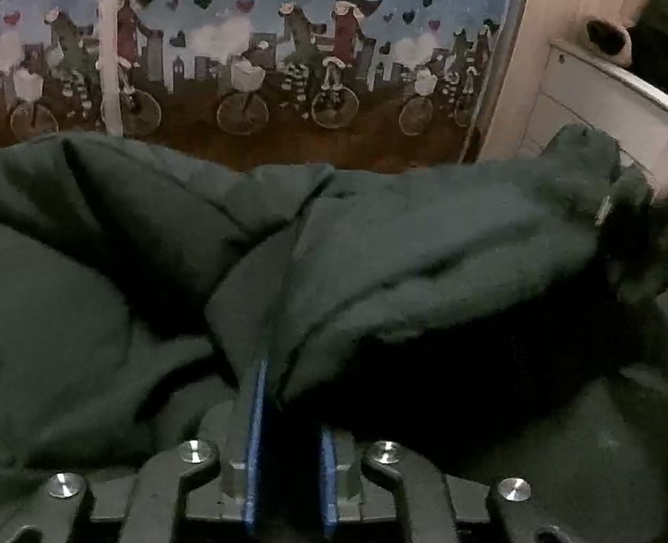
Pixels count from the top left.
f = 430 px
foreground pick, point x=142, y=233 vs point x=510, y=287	Point x=510, y=287.
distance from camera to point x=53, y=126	23.2 inches.
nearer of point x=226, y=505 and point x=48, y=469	Point x=226, y=505.
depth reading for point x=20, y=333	5.1 inches.
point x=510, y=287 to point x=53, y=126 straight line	29.6 inches.
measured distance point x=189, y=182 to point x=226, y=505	5.5 inches.
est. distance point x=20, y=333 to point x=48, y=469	2.1 inches.
